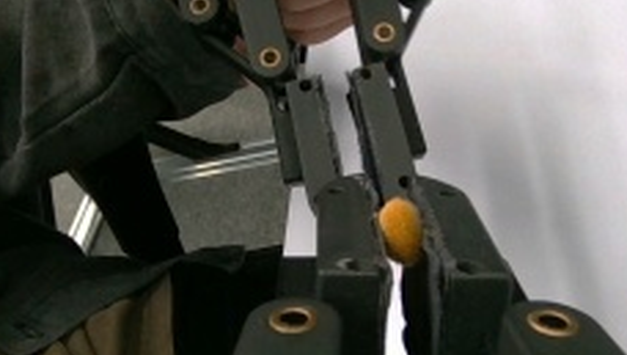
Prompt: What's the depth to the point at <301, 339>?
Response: ~67 mm

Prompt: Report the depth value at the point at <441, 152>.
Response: ~296 mm

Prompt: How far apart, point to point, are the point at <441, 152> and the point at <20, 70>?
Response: ~227 mm

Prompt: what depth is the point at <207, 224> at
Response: ~1318 mm

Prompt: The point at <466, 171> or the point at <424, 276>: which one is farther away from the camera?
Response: the point at <466, 171>

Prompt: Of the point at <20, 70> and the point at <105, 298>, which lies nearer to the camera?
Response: the point at <20, 70>

